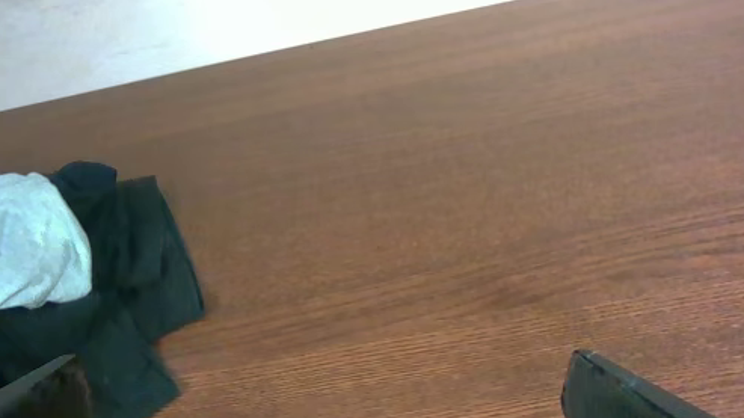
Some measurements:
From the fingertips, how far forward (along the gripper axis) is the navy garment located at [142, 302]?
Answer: Measured along the approach axis, the fingertips are short of the navy garment located at [142, 302] by 182 millimetres.
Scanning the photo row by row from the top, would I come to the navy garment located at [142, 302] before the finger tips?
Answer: Yes.
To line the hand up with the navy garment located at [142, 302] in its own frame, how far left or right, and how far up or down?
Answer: The in-plane displacement from the gripper axis to the navy garment located at [142, 302] amounts to 120 millimetres to the left and 120 millimetres down.
